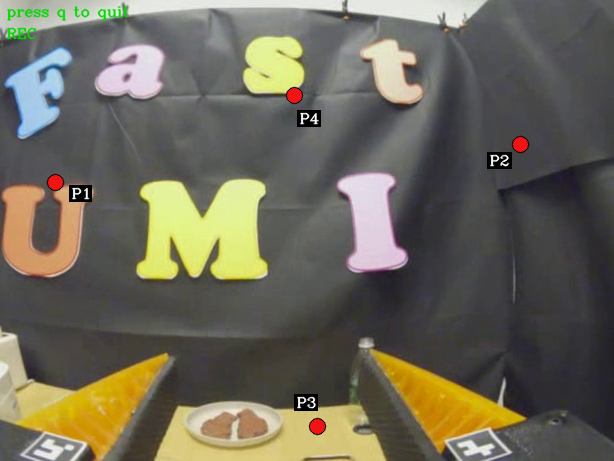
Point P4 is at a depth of 105.7cm.
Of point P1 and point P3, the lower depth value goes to point P3.
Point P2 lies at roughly 93.7cm from the camera.
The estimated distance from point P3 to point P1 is 100.6cm.
